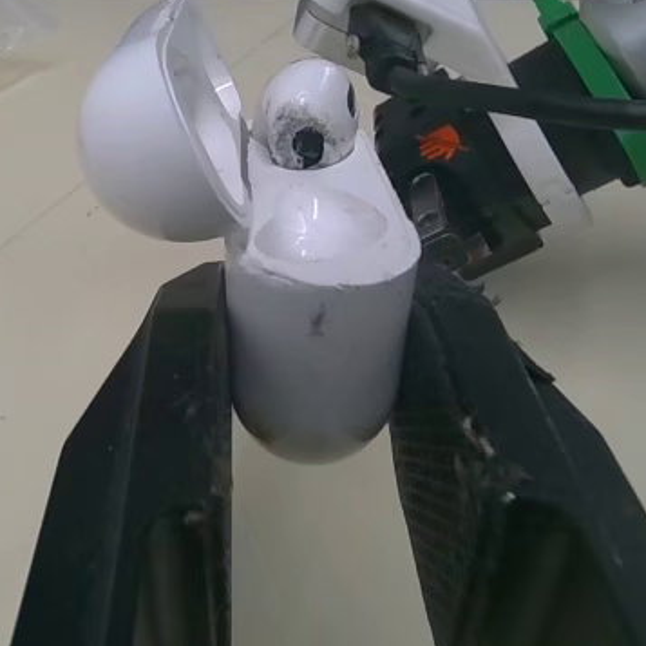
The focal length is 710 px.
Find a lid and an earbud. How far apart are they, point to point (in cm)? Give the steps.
Lid: at (163, 140), depth ≈ 7.1 cm
Earbud: at (308, 113), depth ≈ 7.9 cm
Difference across the image ≈ 1.6 cm
Depth difference = 7.9 − 7.1 = 0.8 cm
Straight-line distance = √(difference across the image² + depth difference²) = √(1.6² + 0.8²) = 1.8 cm
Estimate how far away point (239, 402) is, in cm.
8.1
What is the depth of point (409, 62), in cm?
17.7
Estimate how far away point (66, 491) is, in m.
0.062
